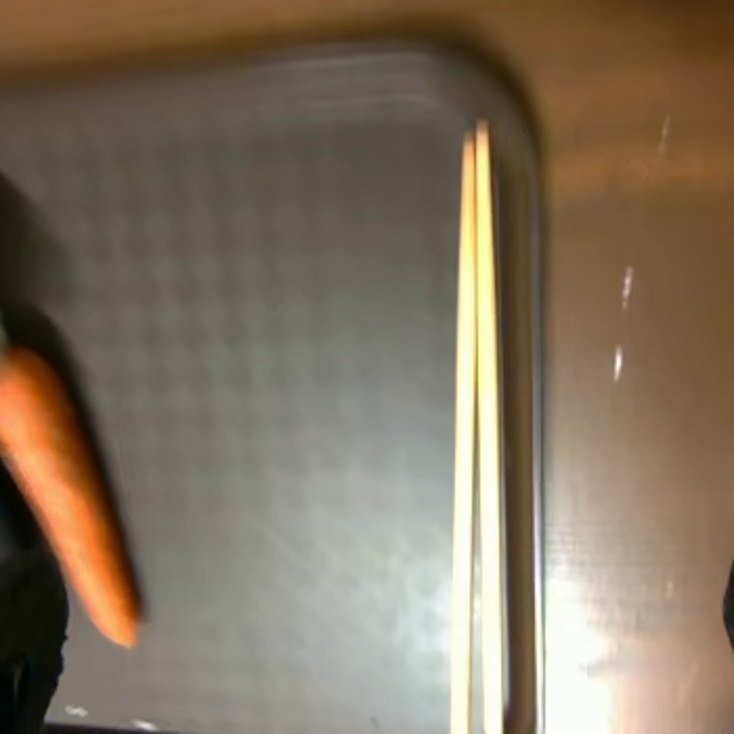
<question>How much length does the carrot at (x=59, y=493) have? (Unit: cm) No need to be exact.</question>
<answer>Approximately 12 centimetres.</answer>
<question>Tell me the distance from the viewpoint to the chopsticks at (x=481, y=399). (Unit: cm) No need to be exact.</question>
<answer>The chopsticks at (x=481, y=399) sits about 25 centimetres away.</answer>
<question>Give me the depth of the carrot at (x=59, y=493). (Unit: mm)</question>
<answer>269 millimetres.</answer>
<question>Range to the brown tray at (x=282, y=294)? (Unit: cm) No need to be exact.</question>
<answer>26 centimetres from the camera.</answer>
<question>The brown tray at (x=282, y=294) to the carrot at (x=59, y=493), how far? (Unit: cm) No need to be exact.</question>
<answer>12 centimetres</answer>
